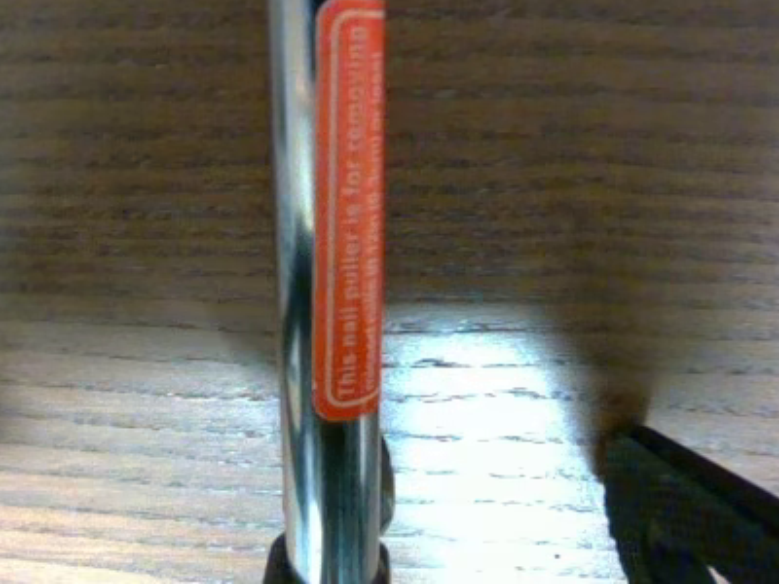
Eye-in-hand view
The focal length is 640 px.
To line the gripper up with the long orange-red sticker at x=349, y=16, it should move 5 mm to the right and 66 mm up.
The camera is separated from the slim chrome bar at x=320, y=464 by 61 mm.
